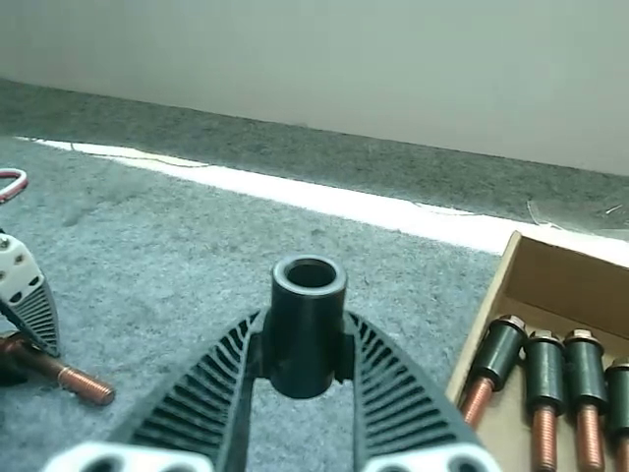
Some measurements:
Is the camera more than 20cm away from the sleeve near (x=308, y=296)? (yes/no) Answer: No
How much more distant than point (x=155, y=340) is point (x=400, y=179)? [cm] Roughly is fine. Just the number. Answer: 15
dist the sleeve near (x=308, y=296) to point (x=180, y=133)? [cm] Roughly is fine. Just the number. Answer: 42
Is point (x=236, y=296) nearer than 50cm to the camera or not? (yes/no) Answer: Yes
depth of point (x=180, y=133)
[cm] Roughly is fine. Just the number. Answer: 48
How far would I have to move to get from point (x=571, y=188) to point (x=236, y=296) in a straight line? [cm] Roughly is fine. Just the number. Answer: 31
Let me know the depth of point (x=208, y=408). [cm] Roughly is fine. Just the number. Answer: 9
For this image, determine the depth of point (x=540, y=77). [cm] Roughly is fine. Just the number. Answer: 40
